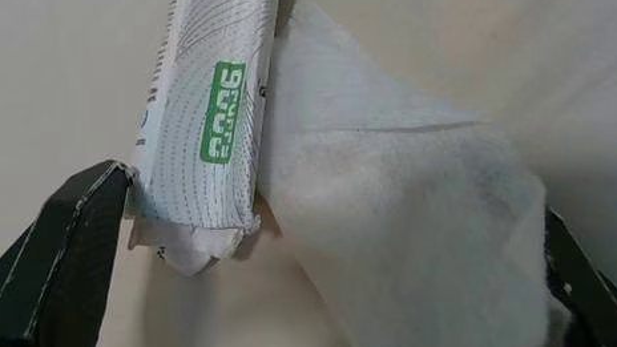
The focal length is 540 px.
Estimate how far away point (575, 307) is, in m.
0.069
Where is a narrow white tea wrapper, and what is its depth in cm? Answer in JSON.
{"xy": [197, 142], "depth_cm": 11.2}
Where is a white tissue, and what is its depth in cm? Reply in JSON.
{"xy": [407, 209], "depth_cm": 9.1}
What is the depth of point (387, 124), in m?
0.100
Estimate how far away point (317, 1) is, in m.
0.135
